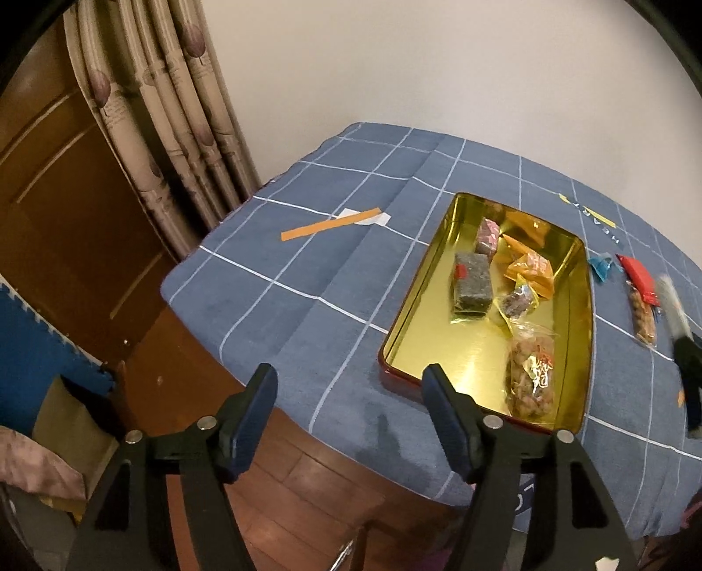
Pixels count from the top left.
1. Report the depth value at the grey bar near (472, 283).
24.0 centimetres
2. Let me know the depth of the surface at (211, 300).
30.1 centimetres
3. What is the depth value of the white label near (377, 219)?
34.1 centimetres
